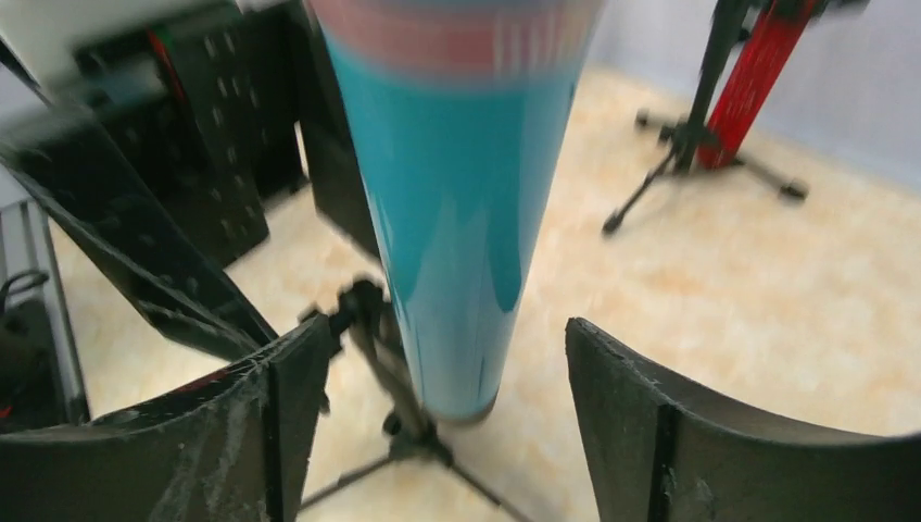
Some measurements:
- Camera-to-small black tripod stand at (685, 135) range, in cm?
- 43.7 centimetres
- Left or right of the claw is the small black tripod stand at (685, 135)?
- right
